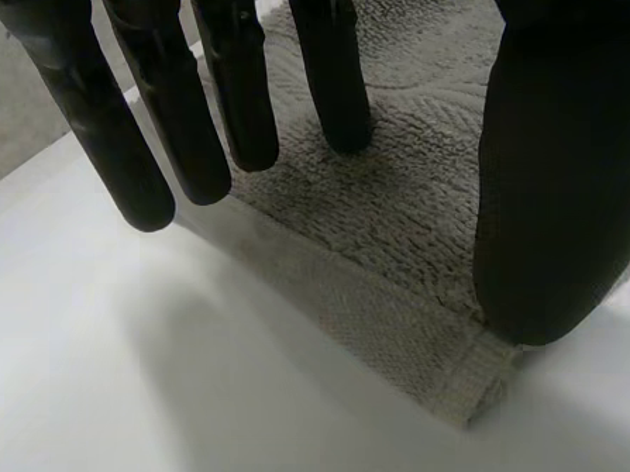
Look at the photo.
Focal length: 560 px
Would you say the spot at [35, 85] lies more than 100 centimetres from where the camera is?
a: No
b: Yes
a
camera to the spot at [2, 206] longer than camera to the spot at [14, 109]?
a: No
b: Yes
a
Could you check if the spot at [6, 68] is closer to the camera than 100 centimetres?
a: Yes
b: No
a
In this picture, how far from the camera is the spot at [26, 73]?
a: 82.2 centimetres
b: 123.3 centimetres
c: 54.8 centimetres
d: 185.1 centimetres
c
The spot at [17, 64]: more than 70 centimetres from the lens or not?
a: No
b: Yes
a
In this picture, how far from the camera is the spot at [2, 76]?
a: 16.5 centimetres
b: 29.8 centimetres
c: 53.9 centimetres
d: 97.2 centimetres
c
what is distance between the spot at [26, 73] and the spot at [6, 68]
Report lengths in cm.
1.7 centimetres
